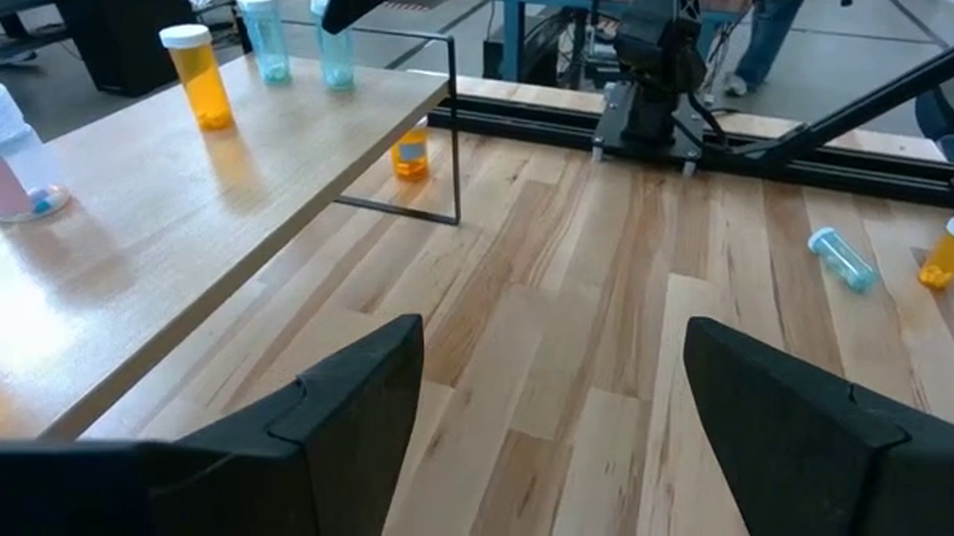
### Going sideways from the right border of the picture to the white cap at (187, 36), would the path cross the white bottle at (34, 193)'s horizontal position?
No.

### If the white cap at (187, 36) stays put and the white bottle at (34, 193) is nudged so they touch, which way is the white bottle at (34, 193) nudged, right or left, as the camera sees it?
Right.

